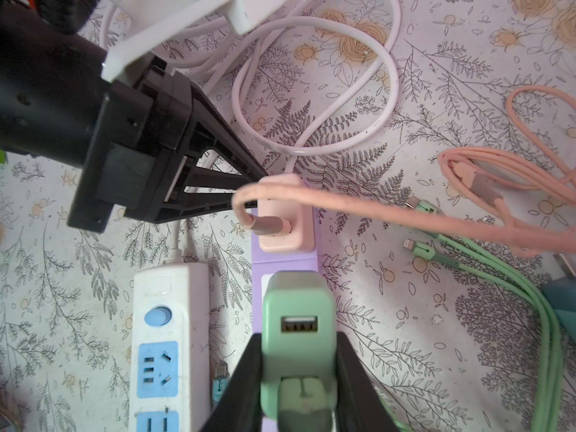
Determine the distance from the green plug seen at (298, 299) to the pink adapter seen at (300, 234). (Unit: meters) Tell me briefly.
About 0.056 m apart.
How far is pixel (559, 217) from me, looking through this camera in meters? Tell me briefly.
0.163 m.
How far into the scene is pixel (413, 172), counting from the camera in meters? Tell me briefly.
It's about 0.193 m away.
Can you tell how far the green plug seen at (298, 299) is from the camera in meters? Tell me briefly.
The depth is 0.075 m.
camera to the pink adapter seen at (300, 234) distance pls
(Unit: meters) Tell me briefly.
The camera is 0.129 m from the pink adapter seen at (300, 234).
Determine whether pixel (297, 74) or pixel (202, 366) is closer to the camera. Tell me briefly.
Pixel (202, 366) is closer to the camera.
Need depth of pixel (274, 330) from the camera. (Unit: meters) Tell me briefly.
Its depth is about 0.074 m.
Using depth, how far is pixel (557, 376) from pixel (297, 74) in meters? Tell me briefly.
I'd say 0.290 m.
